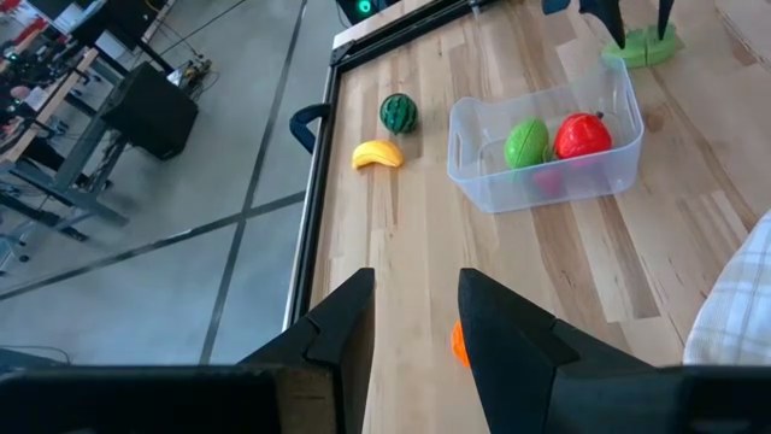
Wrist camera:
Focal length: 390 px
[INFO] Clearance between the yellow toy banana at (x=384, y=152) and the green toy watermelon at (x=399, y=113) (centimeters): 1.9 centimetres
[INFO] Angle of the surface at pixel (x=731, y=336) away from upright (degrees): 80°
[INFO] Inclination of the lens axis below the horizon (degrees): 46°
